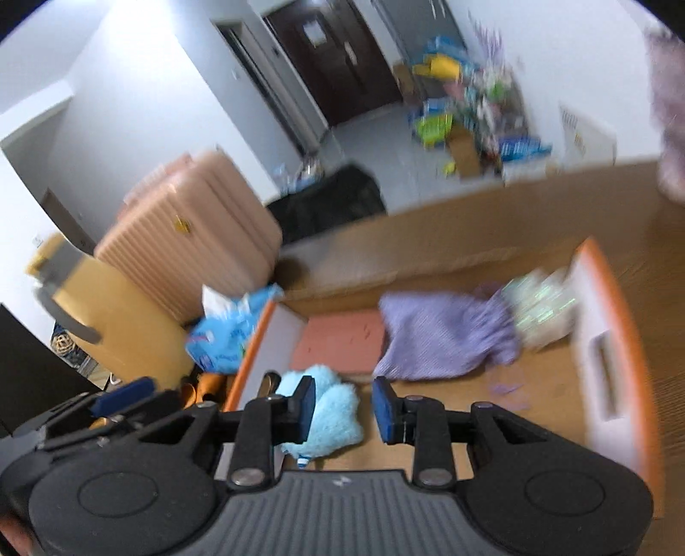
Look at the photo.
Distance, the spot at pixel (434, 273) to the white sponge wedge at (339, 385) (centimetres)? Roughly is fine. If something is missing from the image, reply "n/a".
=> n/a
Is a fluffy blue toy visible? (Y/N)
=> Y
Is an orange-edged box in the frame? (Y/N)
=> Y
